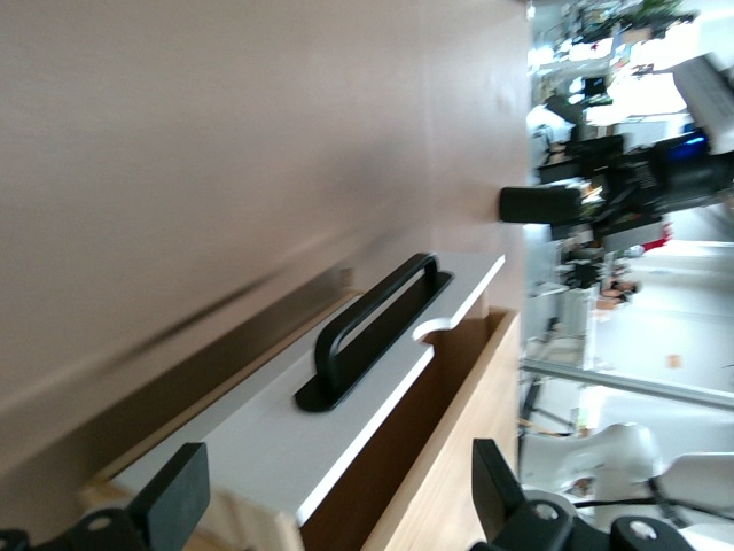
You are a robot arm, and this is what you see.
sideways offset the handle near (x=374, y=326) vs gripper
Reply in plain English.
Laterally, the handle near (x=374, y=326) lies away from the gripper tips by 0.013 m to the right.
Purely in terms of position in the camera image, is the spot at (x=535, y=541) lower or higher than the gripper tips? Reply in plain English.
In the camera image, the spot at (x=535, y=541) appears lower than the gripper tips.
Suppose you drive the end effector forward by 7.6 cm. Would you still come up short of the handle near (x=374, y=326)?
Yes
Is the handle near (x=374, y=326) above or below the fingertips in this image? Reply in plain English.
The handle near (x=374, y=326) appears above the fingertips in the image.
